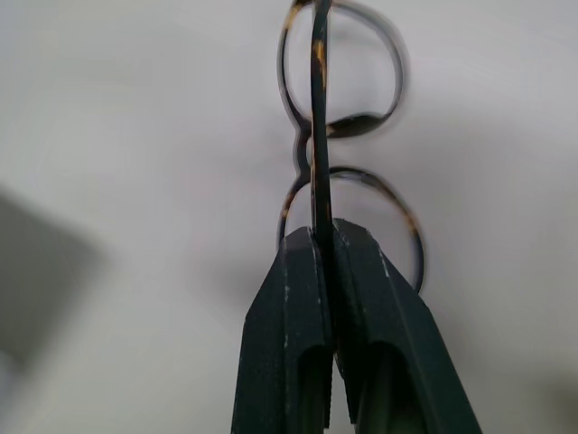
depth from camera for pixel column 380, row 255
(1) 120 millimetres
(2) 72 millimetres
(2) 72 millimetres
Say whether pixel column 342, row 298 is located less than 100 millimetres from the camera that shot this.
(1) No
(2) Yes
(2) Yes
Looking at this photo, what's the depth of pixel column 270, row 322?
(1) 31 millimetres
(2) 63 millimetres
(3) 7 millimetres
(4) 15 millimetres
(2) 63 millimetres
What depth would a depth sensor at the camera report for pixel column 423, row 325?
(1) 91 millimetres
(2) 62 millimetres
(2) 62 millimetres
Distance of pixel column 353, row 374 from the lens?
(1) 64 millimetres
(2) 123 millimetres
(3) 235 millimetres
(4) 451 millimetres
(1) 64 millimetres
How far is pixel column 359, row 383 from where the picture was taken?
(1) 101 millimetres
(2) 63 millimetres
(2) 63 millimetres
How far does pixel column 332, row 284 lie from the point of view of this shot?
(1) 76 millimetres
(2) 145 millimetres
(1) 76 millimetres
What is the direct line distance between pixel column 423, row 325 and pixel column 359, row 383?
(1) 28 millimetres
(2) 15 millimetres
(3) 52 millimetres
(2) 15 millimetres
